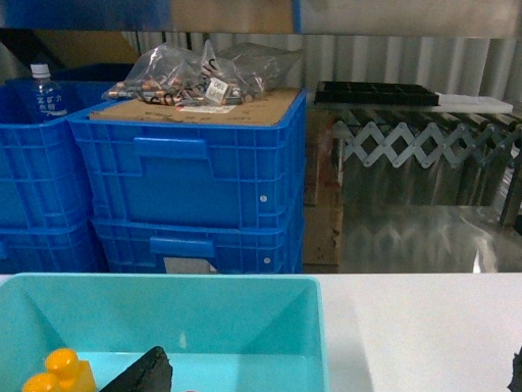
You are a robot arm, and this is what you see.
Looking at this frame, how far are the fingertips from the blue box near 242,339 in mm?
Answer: about 358 mm
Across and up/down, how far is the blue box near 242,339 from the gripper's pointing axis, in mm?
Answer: left by 74 mm, down by 232 mm
